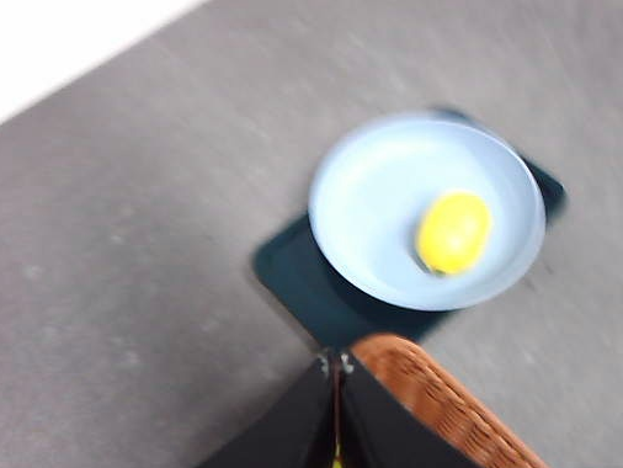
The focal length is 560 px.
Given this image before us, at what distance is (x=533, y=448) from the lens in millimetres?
408

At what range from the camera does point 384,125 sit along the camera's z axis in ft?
1.849

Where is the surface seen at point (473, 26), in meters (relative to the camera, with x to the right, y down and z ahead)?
(0.190, -0.243, 0.661)

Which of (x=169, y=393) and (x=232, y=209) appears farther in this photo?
(x=232, y=209)

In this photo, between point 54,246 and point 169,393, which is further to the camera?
point 54,246

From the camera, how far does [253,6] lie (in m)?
0.722

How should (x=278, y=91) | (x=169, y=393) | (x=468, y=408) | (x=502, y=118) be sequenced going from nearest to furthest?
(x=468, y=408)
(x=169, y=393)
(x=502, y=118)
(x=278, y=91)

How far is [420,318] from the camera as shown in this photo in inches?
18.60

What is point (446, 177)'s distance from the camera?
0.546 metres

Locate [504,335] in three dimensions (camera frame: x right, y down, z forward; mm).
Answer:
(161, 85, 459)

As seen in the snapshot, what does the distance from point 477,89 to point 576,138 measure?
0.118 m

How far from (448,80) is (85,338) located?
1.490 ft

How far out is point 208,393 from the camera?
0.462 meters

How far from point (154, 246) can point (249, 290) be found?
0.108 m

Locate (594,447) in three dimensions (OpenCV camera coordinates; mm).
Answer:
(210, 159, 404)

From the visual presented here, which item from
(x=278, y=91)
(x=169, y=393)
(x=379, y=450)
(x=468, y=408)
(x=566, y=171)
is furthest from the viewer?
(x=278, y=91)

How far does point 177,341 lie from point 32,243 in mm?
193

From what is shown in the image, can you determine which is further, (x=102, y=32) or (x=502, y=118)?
(x=102, y=32)

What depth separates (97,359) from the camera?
49.0cm

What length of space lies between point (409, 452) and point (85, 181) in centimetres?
58.0

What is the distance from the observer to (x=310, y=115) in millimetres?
618

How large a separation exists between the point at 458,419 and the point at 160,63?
20.87 inches

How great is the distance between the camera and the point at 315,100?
62.8 centimetres
